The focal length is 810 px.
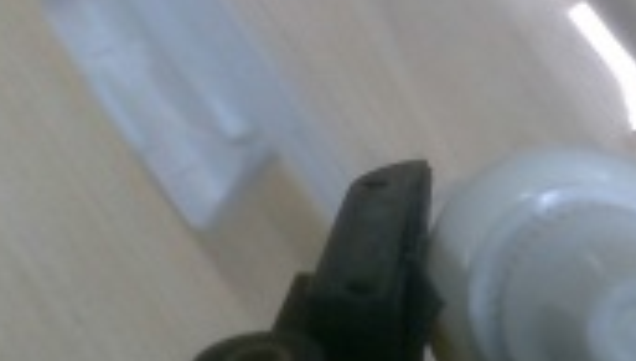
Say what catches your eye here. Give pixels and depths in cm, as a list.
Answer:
- small white bottle [574, 314]: 7.3 cm

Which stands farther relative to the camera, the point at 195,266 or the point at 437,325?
the point at 195,266

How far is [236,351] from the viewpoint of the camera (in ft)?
0.25

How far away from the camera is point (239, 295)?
254 millimetres

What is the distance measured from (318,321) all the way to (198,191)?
124 mm

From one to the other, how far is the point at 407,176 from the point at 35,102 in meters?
0.18

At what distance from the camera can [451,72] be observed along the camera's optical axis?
24.4 centimetres

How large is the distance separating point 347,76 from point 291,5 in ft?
0.09

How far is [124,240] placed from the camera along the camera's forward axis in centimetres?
26.0

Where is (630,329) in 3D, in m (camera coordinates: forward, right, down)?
(0.070, 0.028, 0.014)

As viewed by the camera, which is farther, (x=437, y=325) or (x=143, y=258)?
(x=143, y=258)

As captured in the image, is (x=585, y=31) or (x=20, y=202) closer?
(x=585, y=31)

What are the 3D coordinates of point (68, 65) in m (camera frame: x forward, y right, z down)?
(0.263, -0.073, -0.035)

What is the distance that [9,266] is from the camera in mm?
266

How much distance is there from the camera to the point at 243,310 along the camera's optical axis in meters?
0.25

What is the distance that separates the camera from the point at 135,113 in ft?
0.67

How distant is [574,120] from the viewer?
237 mm

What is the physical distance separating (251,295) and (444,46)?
0.314 ft
